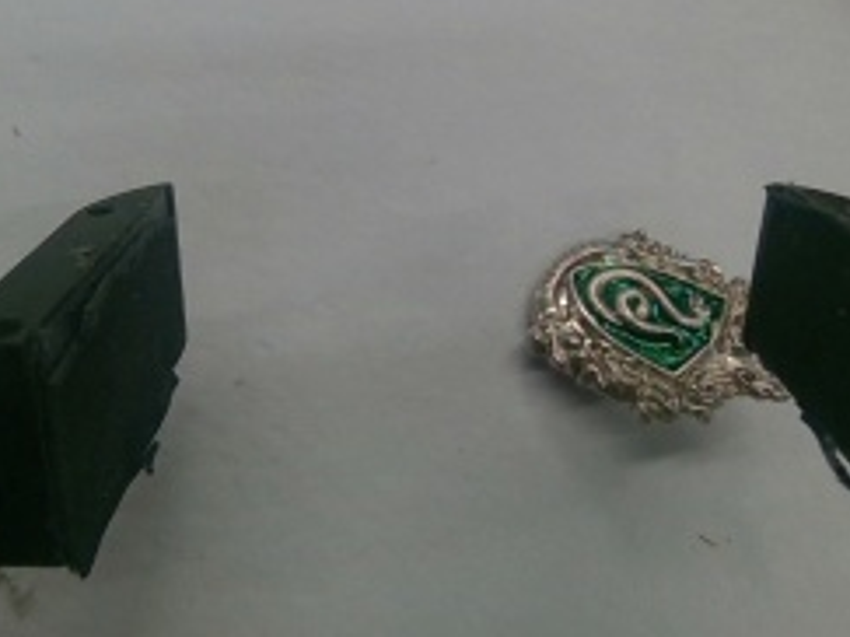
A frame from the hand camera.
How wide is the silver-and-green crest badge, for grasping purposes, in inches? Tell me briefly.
The width across the silver-and-green crest badge works out to 1.6 inches.
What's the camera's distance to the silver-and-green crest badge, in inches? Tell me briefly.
The silver-and-green crest badge sits 5.0 inches from the camera.
